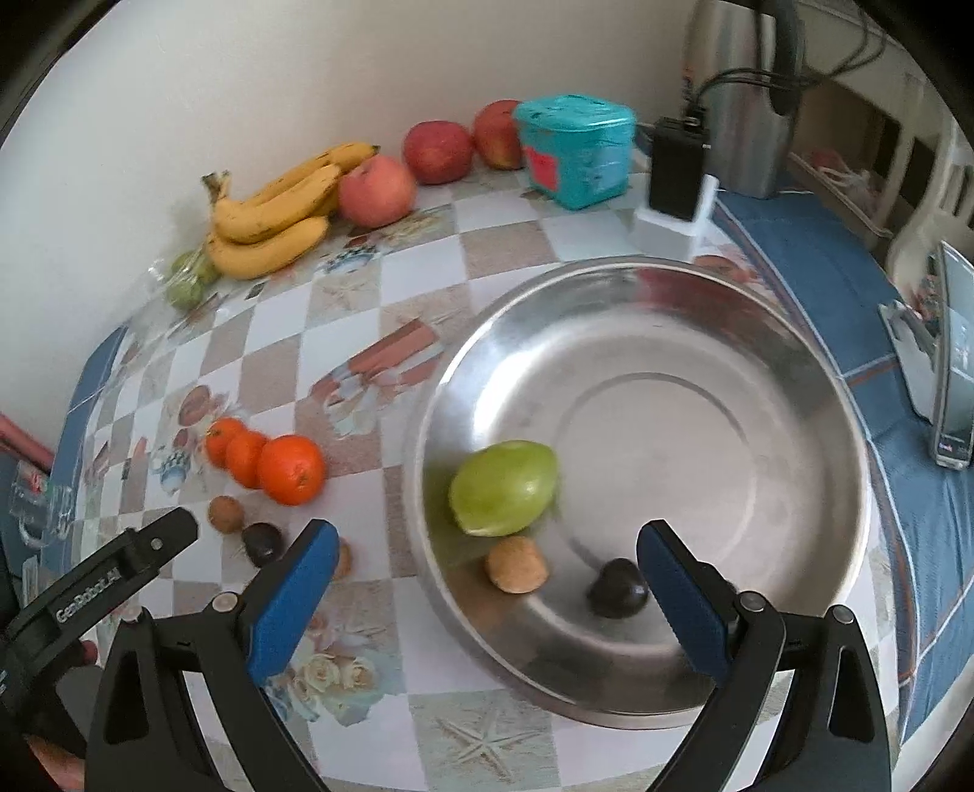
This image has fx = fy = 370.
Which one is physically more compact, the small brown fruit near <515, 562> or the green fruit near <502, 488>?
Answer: The small brown fruit
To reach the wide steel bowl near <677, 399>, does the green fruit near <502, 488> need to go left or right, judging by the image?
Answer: Right
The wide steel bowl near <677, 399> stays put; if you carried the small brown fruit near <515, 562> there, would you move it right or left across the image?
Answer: Right
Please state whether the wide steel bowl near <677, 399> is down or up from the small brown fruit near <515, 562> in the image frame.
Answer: Up
